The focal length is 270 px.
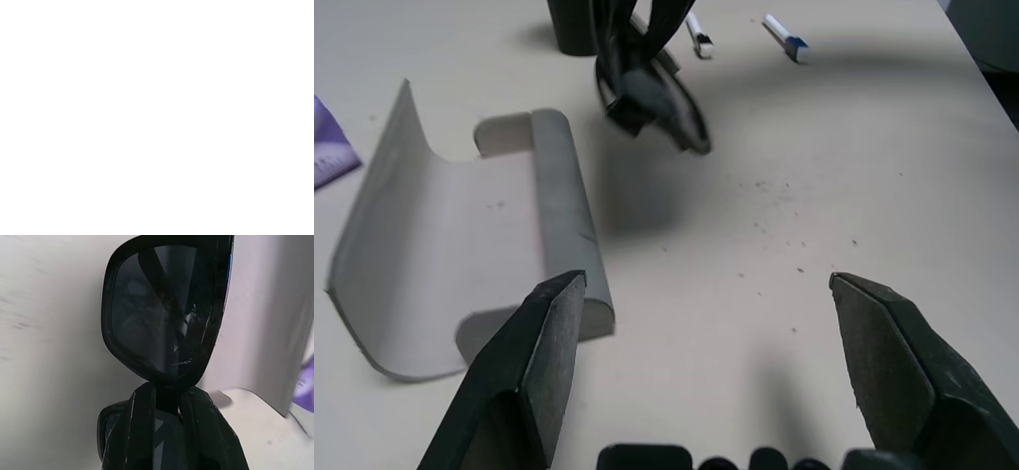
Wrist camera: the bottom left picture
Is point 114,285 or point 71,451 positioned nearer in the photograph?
point 114,285

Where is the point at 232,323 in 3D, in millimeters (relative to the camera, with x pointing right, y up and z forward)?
(59, 23, 219)

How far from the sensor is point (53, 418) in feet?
0.601

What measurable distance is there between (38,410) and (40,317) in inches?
2.55

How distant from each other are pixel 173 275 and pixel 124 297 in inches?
0.92

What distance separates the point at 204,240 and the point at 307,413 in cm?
21.4

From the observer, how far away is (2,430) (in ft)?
0.557

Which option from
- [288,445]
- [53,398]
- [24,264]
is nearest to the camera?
[24,264]

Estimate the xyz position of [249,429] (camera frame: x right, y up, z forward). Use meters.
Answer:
(0.098, -0.082, 0.285)

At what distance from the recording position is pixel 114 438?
0.298ft

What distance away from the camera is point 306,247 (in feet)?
0.598

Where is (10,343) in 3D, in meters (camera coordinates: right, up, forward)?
(-0.086, 0.006, 0.153)

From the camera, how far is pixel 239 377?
245mm

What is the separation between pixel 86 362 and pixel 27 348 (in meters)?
0.038

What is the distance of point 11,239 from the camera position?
0.444ft

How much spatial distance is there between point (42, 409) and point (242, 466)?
0.142 meters

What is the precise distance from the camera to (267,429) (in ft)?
0.979

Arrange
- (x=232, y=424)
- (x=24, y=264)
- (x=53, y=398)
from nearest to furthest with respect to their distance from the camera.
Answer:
(x=24, y=264) < (x=53, y=398) < (x=232, y=424)

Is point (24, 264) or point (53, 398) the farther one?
point (53, 398)

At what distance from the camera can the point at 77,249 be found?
151 mm

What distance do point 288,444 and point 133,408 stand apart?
296 millimetres

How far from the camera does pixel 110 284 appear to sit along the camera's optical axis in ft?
0.390
